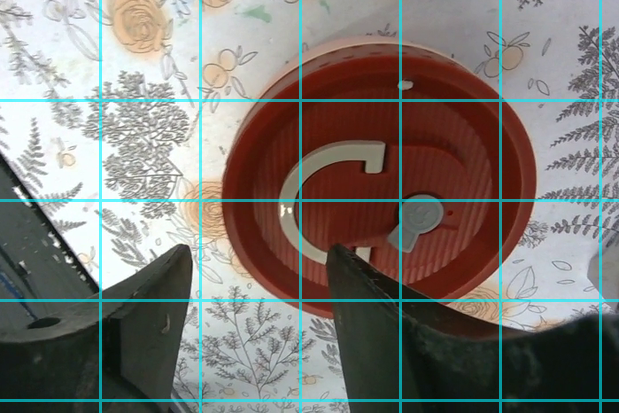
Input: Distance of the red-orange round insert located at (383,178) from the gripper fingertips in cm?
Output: around 5.4cm
